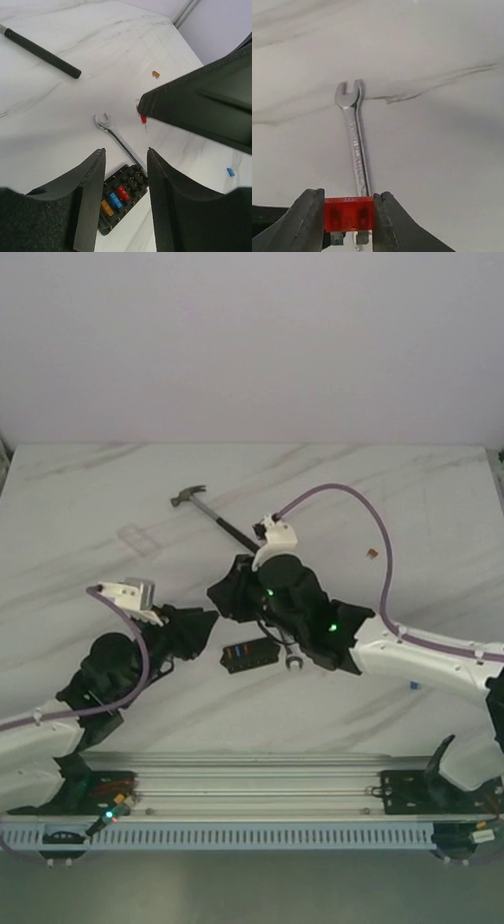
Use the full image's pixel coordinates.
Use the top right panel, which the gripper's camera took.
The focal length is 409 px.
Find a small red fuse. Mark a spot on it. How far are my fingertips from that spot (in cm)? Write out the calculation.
Where the fingertips would meet: pixel (340, 200), depth ≈ 14.9 cm
Small red fuse: pixel (349, 214), depth ≈ 14.0 cm
Forward = object depth - fingertip depth = 14.0 - 14.9 = -0.9 cm
Right of the fingertips ≈ 0.3 cm
Down from the fingertips ≈ 0.4 cm
Distance = √(forward² + right² + down²) = √((-0.9)² + 0.3² + 0.4²) = 1.0 cm
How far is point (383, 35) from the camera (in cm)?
37.9
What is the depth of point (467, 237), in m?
0.29
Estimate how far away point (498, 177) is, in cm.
29.2
